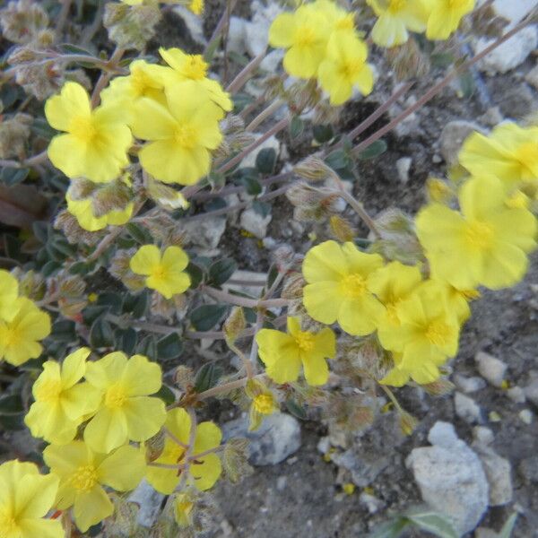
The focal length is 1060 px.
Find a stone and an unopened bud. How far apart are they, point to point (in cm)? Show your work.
Stone: at (451, 479), depth ≈ 27.7 cm
Unopened bud: at (313, 169), depth ≈ 23.5 cm
Offset across the image ≈ 8.6 cm
Depth offset = 27.7 − 23.5 = 4.2 cm
Total distance = √(offset across the image² + depth offset²) = √(8.6² + 4.2²) = 9.6 cm
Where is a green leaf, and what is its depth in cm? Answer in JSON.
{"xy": [433, 524], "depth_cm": 25.7}
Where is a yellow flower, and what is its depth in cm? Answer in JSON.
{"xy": [92, 478], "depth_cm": 22.1}
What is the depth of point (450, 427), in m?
0.29
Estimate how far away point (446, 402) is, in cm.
29.4
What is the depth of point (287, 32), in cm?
24.0
